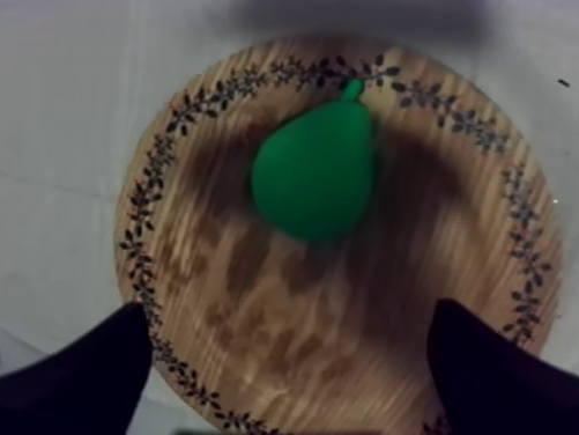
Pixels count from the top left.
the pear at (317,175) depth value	23.3 cm
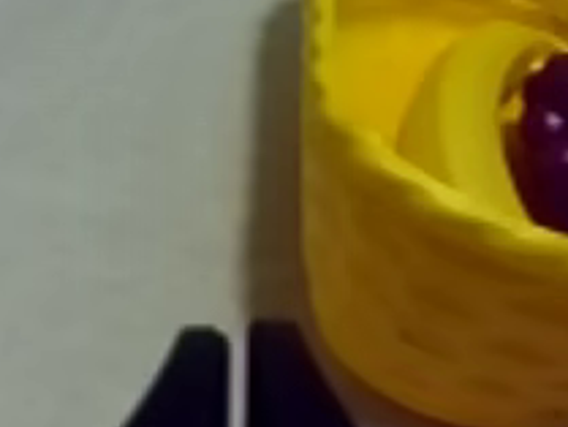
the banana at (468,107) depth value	36.8 cm
